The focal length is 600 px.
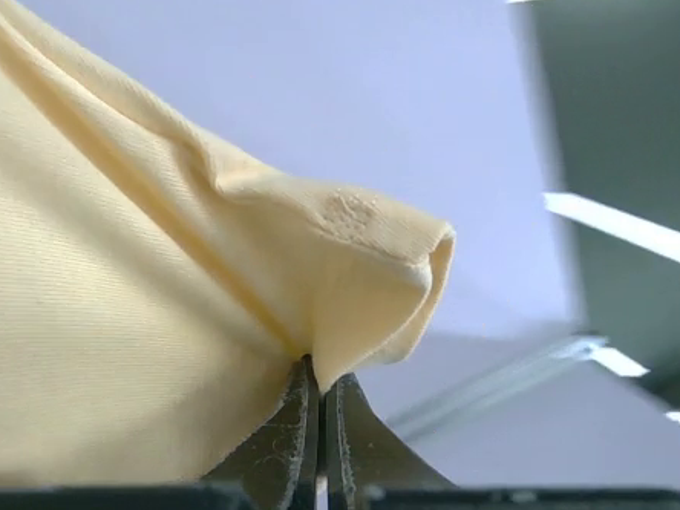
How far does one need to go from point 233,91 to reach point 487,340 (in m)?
0.37

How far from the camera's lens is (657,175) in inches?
32.81

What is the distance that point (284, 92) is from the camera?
503mm

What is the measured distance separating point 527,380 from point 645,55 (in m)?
0.44

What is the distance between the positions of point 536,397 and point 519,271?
0.13 meters

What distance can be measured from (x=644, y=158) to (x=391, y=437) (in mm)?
838

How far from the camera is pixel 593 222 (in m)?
0.82

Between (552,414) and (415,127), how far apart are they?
0.31m

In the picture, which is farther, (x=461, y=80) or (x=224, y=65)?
(x=461, y=80)

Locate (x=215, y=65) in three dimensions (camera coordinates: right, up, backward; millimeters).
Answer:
(-98, 147, -477)

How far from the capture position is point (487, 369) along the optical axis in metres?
0.66

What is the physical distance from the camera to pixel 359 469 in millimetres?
83

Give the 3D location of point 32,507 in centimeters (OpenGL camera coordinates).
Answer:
(-1.8, -1.4, -3.3)

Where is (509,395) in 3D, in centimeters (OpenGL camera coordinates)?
(18.3, -15.3, -64.0)

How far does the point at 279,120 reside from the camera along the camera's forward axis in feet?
1.67

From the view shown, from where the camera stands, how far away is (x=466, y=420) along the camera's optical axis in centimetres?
62.7

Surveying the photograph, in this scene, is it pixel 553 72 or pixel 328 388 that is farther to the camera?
pixel 553 72

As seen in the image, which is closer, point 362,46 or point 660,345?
point 362,46

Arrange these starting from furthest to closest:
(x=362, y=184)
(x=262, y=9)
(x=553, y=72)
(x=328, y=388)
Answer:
(x=553, y=72), (x=362, y=184), (x=262, y=9), (x=328, y=388)

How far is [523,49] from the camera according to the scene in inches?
22.32

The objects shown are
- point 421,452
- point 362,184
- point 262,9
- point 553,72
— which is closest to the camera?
point 262,9

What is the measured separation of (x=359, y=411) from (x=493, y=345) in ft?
1.87

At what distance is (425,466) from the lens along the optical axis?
85 mm
